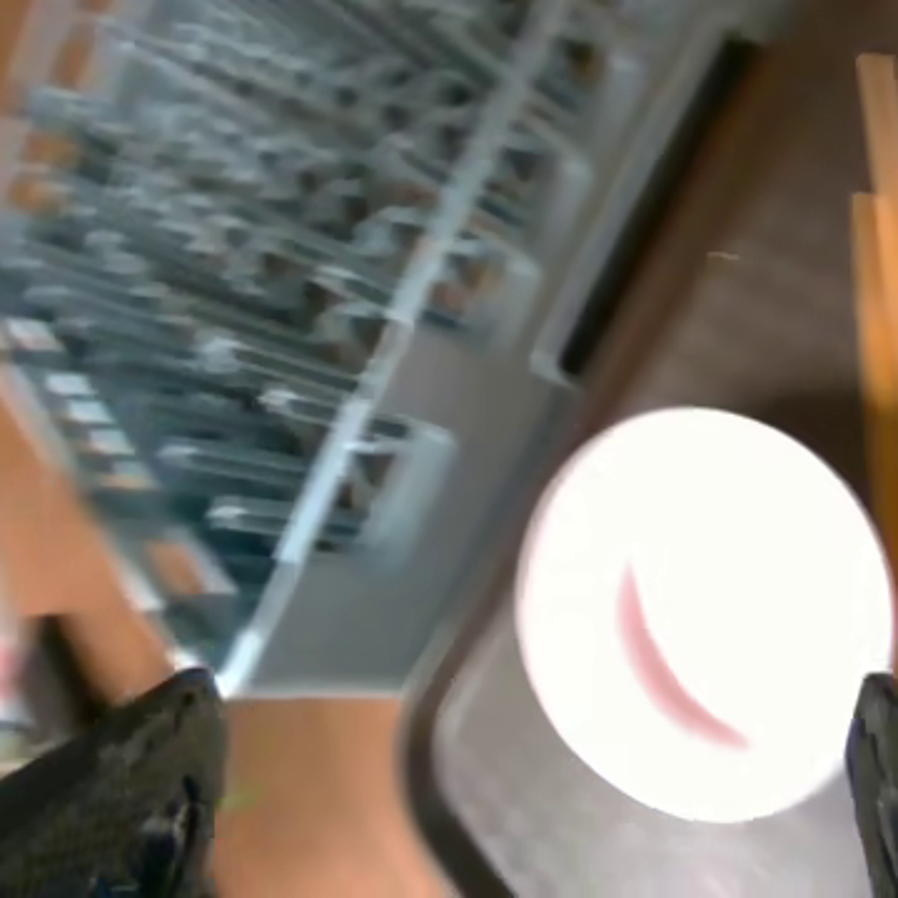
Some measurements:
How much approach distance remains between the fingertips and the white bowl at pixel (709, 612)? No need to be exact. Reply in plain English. The white bowl at pixel (709, 612) is 164 mm ahead.
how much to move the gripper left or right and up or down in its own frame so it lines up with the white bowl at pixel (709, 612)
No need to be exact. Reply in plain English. In the tool frame, pointing the fingers straight at the white bowl at pixel (709, 612) calls for a shift of 63 mm right and 100 mm down.
